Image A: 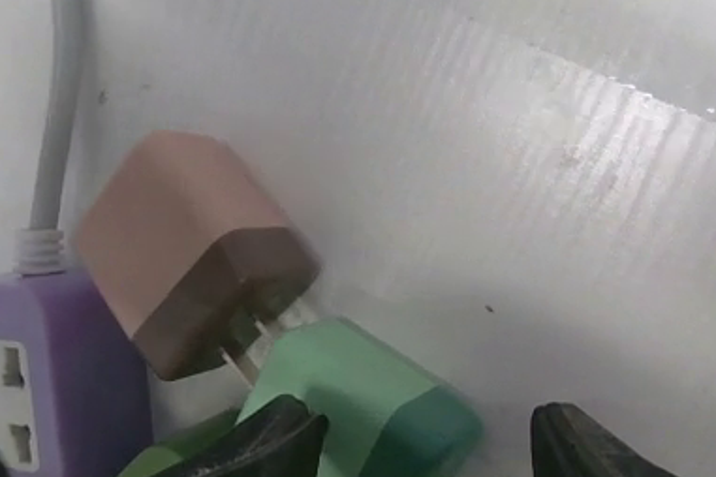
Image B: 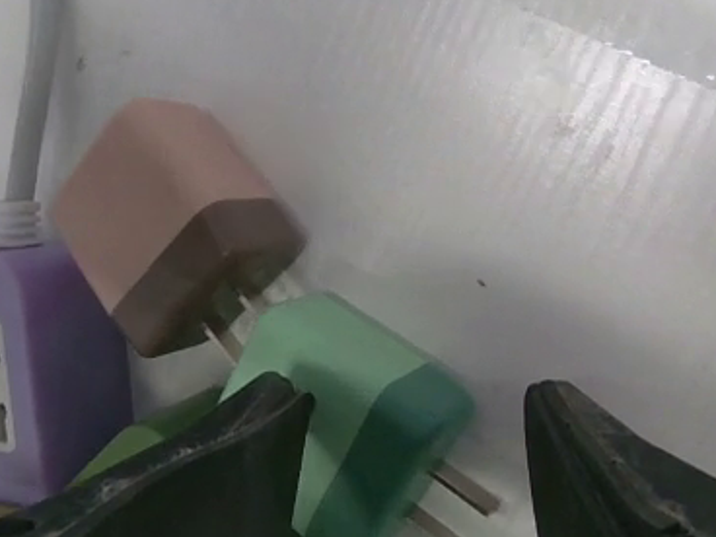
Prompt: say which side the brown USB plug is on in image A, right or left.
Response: Left

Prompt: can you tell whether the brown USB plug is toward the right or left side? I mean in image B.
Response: Left

